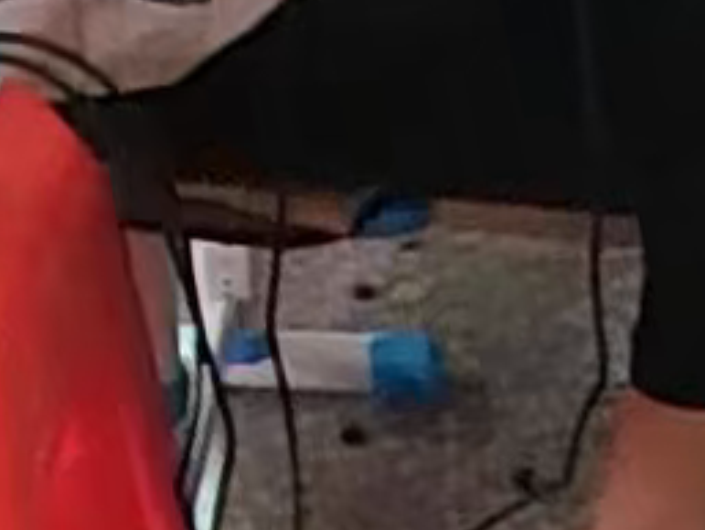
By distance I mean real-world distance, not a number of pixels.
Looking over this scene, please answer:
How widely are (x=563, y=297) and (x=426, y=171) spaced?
25.91 inches

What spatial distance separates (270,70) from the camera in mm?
1002

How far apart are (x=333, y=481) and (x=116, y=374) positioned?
0.430 m

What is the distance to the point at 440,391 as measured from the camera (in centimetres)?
159.3

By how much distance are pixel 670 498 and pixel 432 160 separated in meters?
0.287

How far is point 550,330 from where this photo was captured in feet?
5.423

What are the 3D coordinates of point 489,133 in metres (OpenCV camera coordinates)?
(0.071, -0.068, 1.032)

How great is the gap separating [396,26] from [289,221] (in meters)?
0.137

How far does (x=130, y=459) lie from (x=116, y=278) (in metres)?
0.157

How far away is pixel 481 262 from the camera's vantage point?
1.725 metres

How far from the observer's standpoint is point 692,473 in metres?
1.174

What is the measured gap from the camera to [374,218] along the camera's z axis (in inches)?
42.41

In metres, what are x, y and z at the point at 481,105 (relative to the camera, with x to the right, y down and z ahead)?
(0.066, -0.082, 1.018)

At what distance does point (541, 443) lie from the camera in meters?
1.557

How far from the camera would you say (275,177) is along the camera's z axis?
3.439ft

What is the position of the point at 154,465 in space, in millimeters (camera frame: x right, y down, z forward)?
(-124, 126, 1228)

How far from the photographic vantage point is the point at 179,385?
1.219 m

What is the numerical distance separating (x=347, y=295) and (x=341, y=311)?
0.043 m
